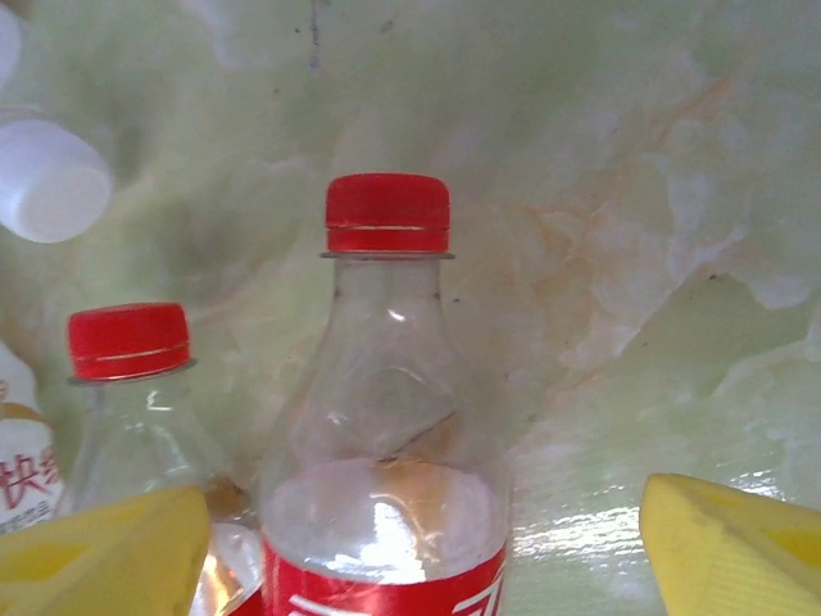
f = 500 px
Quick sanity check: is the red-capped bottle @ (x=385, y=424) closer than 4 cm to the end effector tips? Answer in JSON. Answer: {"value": false}
